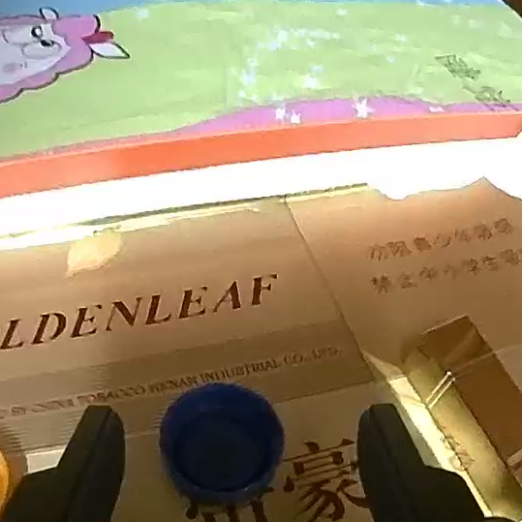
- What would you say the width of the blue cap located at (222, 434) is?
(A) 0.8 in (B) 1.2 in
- B
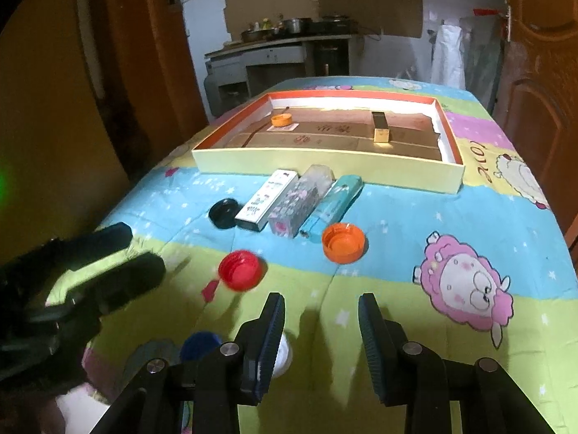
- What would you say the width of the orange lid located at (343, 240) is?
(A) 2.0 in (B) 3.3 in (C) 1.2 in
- C
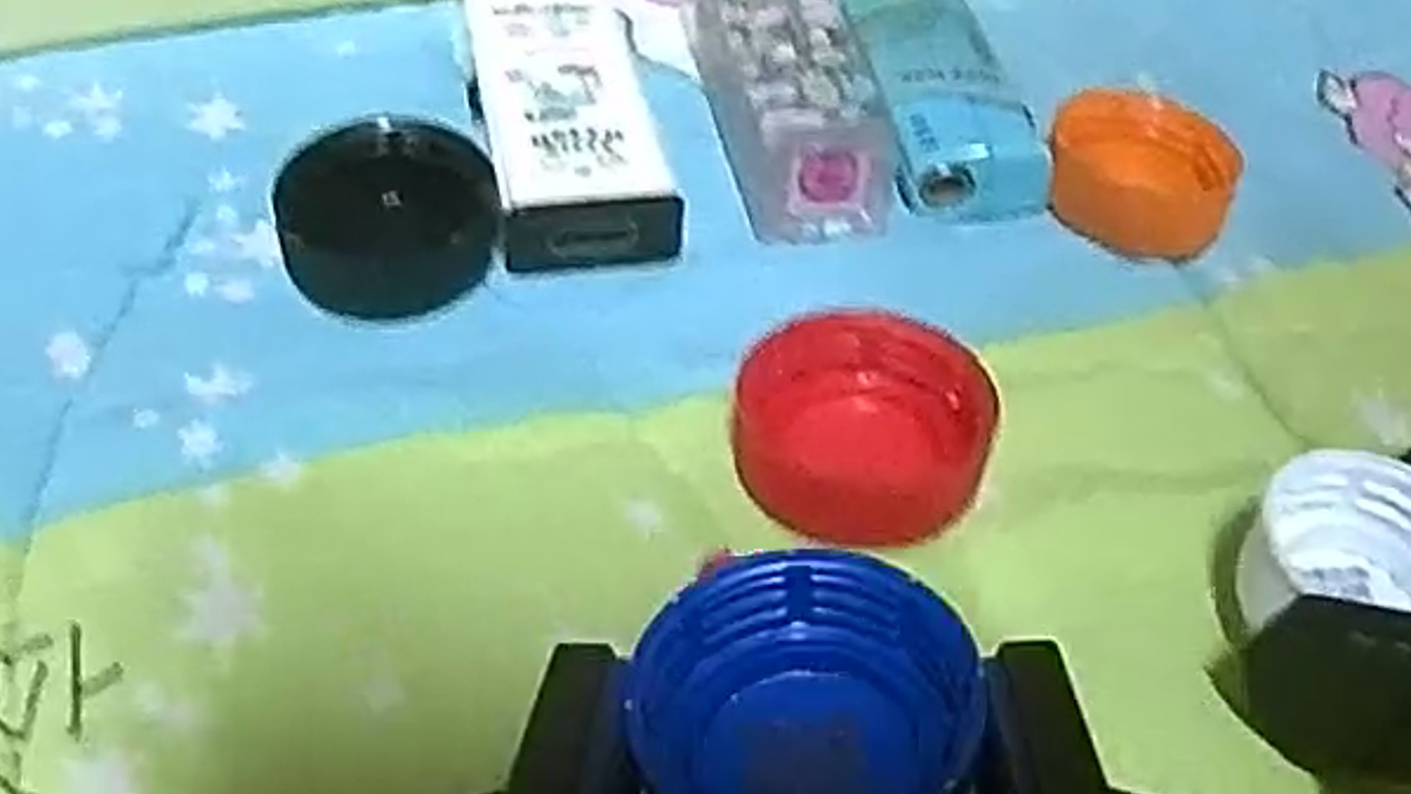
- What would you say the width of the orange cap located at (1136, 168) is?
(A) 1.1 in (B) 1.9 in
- A
